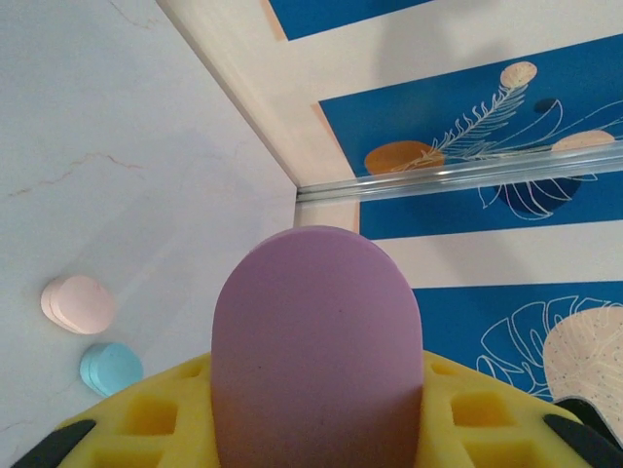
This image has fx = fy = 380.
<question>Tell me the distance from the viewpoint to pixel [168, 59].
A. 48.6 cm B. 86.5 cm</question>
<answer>A</answer>
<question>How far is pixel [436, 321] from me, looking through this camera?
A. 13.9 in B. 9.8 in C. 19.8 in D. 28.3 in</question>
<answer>D</answer>
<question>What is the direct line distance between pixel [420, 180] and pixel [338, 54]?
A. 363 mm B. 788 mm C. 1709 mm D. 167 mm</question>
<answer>A</answer>
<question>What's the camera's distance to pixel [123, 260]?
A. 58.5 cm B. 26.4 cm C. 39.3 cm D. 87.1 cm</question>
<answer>C</answer>
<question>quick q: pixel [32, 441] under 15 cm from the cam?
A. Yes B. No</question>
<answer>B</answer>
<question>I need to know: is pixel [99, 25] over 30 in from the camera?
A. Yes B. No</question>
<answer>B</answer>
